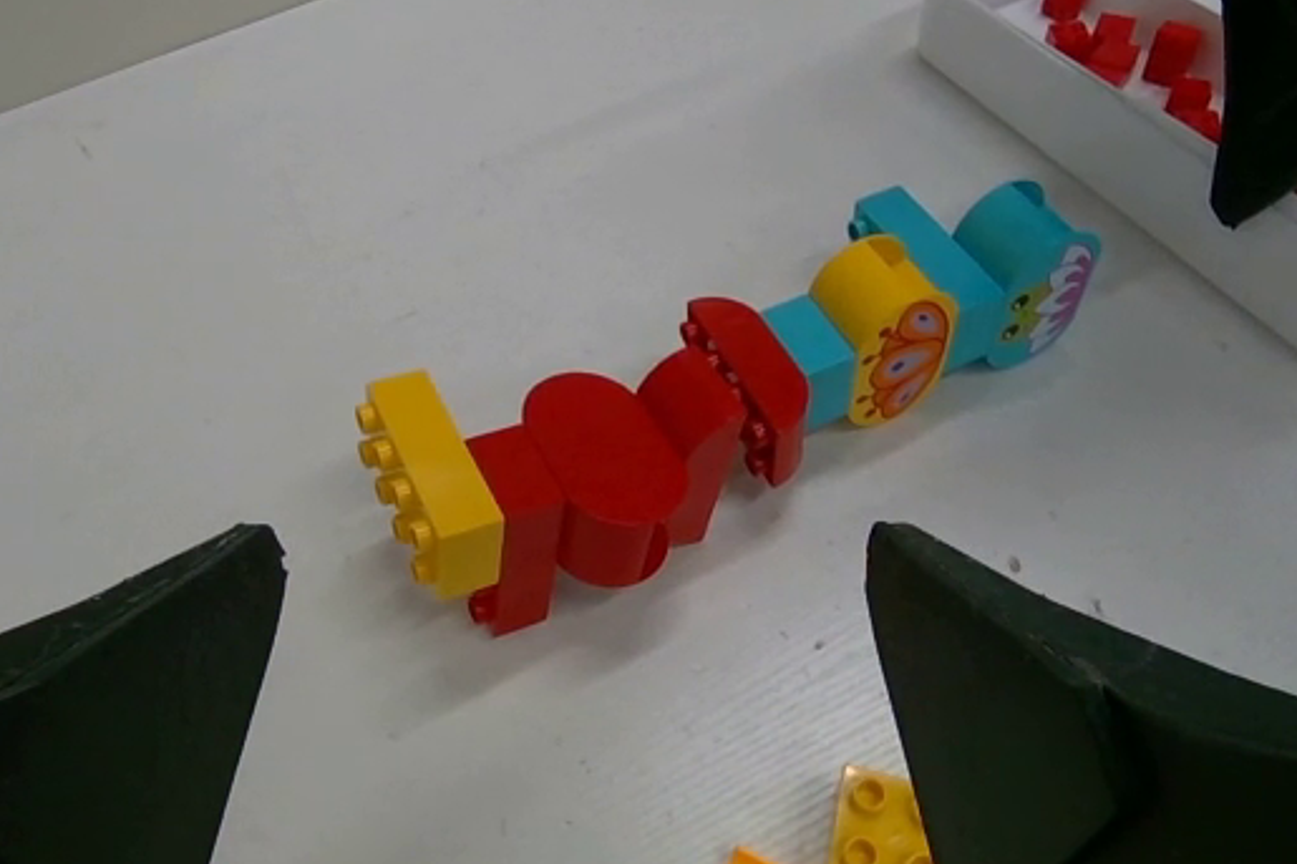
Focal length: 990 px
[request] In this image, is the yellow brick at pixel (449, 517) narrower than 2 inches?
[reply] yes
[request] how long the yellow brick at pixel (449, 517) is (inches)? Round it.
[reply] 3 inches
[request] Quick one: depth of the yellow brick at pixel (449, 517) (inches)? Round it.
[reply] 11 inches
